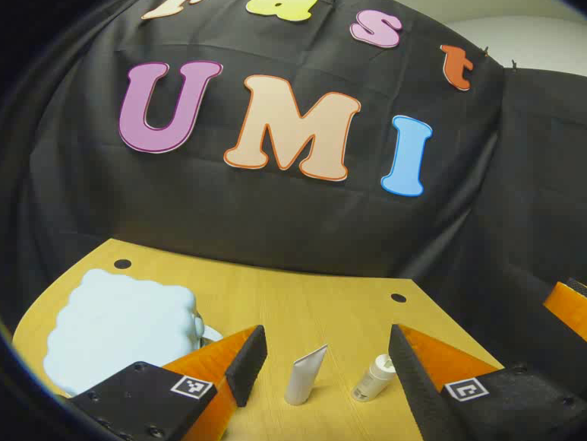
The distance separating the small white bottle located at <372, 378> and the white tube located at <304, 376> is roughly 4.5 inches.
In this image, the depth of the small white bottle located at <372, 378> is roughly 10.8 inches.
The wooden table located at <317, 306> appears at a camera distance of 23.6 inches.
Weighing the surface at <232, 172> against the white tube located at <304, 376> for camera distance, the nearer is the white tube located at <304, 376>.
The surface at <424, 286> and the wooden table located at <317, 306> are 18.9 inches apart.
Looking through the camera, the surface at <222, 153> is about 24.6 inches away.
Relative to the camera, the surface at <263, 143> sits at a depth of 24.8 inches.
The estimated depth of the surface at <130, 179> from the camera is 24.1 inches.
